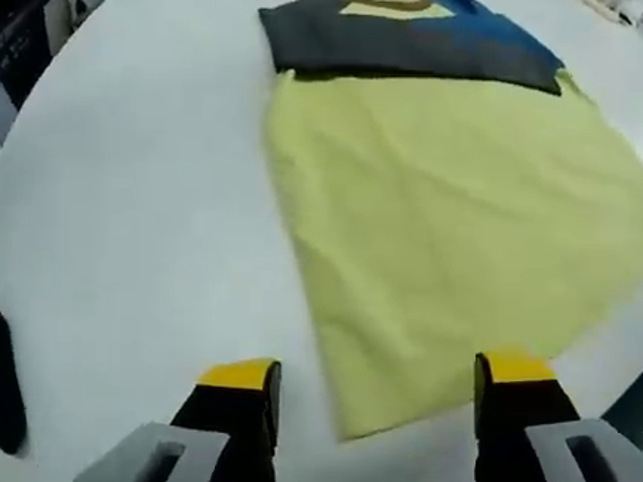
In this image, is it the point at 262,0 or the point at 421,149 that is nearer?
the point at 421,149

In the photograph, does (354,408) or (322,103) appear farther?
(322,103)

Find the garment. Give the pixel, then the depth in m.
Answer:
[454,197], 0.172 m

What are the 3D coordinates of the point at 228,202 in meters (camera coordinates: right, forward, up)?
(-0.053, 0.173, 0.021)

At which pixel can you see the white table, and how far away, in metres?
(135, 235), 0.164 metres

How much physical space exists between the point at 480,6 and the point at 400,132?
33.4cm

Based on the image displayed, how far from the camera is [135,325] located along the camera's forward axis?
0.464 feet

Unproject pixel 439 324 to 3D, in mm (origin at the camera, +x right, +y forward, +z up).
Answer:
(56, 142, -41)

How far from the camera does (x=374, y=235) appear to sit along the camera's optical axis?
0.533 ft

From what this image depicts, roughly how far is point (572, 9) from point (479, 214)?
0.94 metres

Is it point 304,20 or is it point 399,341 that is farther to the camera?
point 304,20

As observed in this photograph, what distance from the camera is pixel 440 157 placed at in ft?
0.61

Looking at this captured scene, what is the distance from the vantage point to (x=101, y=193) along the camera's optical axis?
0.18m

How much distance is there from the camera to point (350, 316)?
0.14 metres

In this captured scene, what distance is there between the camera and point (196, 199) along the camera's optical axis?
174mm

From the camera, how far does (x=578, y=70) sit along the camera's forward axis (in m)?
0.28

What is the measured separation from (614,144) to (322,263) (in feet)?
1.06

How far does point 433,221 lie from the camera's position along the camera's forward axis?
0.543 feet

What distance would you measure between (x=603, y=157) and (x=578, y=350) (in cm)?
19.5
